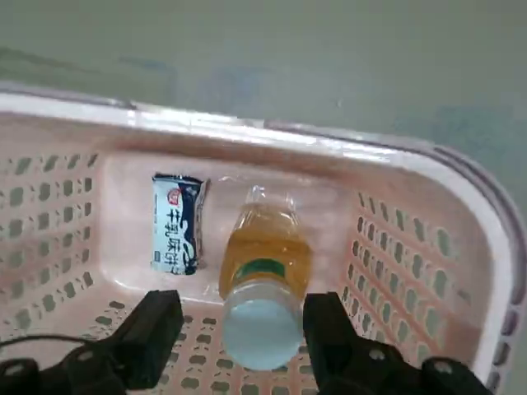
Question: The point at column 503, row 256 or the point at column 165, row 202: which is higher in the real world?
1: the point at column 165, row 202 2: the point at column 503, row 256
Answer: 2

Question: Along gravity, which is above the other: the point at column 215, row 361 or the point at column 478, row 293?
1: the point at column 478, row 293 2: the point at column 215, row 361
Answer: 1

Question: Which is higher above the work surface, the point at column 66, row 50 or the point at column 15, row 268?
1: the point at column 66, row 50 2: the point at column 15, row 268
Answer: 2

